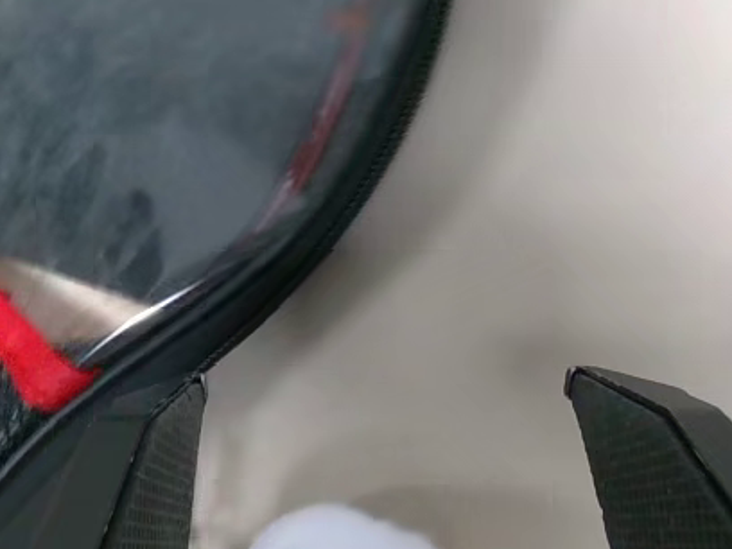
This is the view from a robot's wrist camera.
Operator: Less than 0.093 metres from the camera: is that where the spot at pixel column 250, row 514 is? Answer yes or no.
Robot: no
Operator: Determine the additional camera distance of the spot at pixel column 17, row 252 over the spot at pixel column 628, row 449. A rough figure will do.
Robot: ~0.08 metres
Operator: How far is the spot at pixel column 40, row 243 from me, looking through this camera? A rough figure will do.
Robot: ~0.17 metres
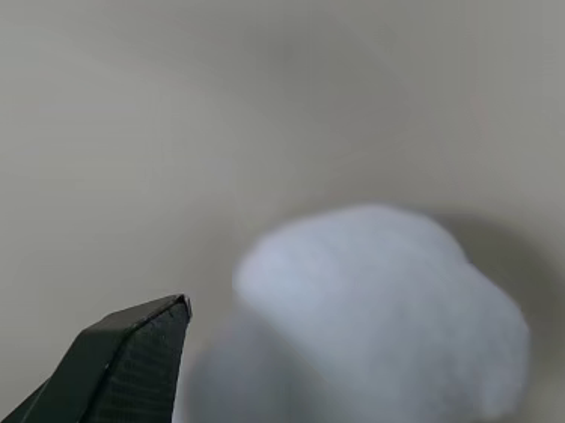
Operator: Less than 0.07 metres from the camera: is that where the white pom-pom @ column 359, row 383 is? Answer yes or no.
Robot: no
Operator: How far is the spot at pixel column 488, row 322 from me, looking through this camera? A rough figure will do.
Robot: ~0.11 metres
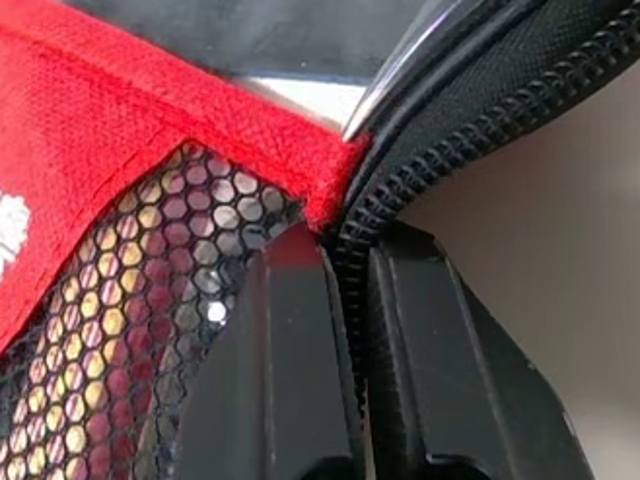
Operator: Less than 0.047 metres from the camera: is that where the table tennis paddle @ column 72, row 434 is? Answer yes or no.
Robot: no
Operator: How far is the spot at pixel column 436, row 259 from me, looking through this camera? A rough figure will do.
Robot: ~0.08 metres
